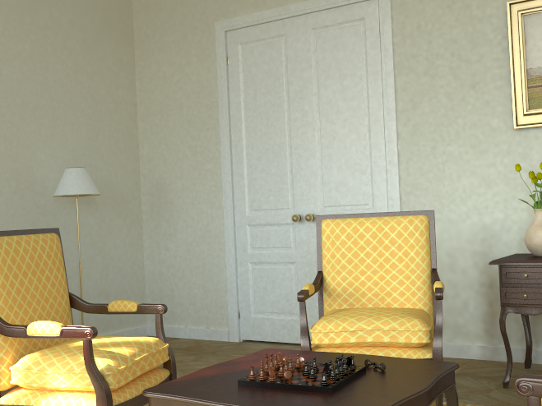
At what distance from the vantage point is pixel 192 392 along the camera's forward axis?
99.9 inches

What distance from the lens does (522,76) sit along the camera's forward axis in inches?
200

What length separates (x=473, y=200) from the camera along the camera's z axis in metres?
5.32

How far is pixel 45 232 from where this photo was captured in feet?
11.4

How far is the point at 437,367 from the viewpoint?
2808mm

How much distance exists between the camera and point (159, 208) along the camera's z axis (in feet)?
22.3

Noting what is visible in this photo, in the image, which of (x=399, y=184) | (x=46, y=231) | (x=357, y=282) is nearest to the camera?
(x=46, y=231)

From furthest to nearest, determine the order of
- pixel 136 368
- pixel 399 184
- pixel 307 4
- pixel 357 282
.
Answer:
pixel 307 4 > pixel 399 184 > pixel 357 282 > pixel 136 368

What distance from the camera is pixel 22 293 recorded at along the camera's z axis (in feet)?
10.3

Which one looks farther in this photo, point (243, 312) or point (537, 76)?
point (243, 312)

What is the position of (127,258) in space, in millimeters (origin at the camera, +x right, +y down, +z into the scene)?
(-1332, 517, 6717)

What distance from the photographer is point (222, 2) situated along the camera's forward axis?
6412 mm

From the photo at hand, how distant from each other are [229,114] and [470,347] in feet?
9.07

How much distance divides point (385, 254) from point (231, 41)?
9.85 feet

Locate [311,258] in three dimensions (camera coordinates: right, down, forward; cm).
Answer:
(33, 46, 600)

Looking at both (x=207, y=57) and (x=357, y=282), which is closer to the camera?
(x=357, y=282)

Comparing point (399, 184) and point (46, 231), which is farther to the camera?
point (399, 184)

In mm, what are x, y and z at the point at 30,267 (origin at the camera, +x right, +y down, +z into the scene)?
(-1085, 292, 3232)

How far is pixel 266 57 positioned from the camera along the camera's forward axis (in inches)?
244

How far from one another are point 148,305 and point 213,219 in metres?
3.07

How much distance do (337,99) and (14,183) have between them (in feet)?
8.68

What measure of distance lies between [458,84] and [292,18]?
1523 mm

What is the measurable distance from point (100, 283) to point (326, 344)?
10.7ft
